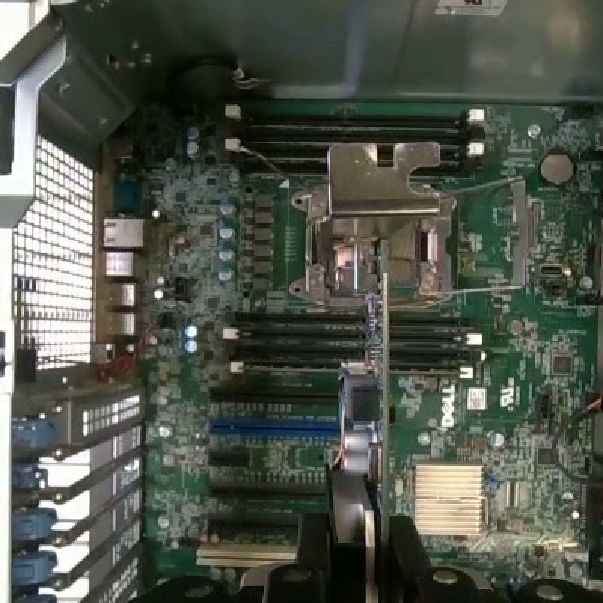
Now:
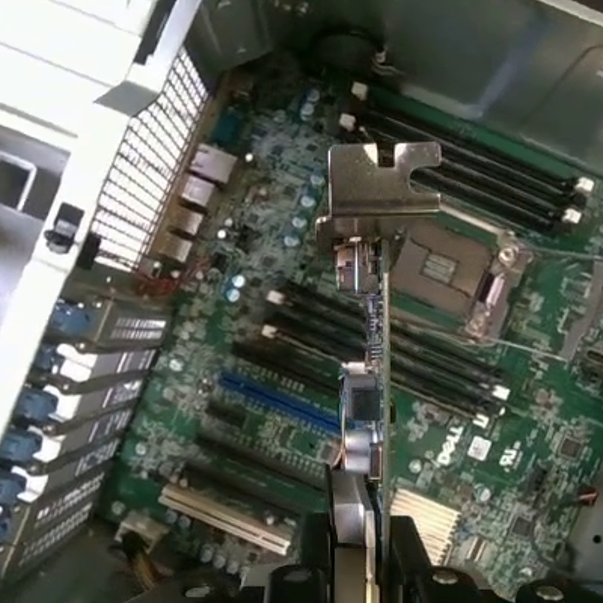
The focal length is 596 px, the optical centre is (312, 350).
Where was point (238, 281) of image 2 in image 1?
[191, 331]
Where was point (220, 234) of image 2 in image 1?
[157, 295]
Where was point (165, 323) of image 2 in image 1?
[139, 397]
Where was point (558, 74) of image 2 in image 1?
[402, 27]
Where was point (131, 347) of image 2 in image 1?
[115, 432]
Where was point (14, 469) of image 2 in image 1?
[40, 591]
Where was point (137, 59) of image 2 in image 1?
[1, 171]
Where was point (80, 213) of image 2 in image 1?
[1, 334]
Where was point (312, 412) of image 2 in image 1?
[308, 426]
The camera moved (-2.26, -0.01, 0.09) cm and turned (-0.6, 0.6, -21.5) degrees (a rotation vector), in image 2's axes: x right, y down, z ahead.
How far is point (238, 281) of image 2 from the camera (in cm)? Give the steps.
Match in image 1: (191, 331)
Lens distortion: small
Without the rotation = (191, 331) rotated by (0.6, -0.6, 21.5) degrees = (201, 281)
Disparity in x = 201 - 238 = -37 px
Pixels from centre = 201 - 312 = -111 px
Depth = (focal length * move right - pixels from centre * move ahead) / disparity = (596 * (-2.26) - (-111) * 0.09) / (-37) = (-1346.96 - (-9.99)) / (-37) = -1336.97 / (-37) = 36.1 cm
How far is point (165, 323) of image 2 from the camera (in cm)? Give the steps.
Match in image 1: (139, 397)
Lens distortion: small
Without the rotation = (139, 397) rotated by (0.6, -0.6, 21.5) degrees = (128, 323)
Disparity in x = 128 - 165 = -37 px
Pixels from centre = 128 - 312 = -184 px
Depth = (focal length * move right - pixels from centre * move ahead) / disparity = (596 * (-2.26) - (-184) * 0.09) / (-37) = (-1346.96 - (-16.56)) / (-37) = -1330.4 / (-37) = 36.0 cm
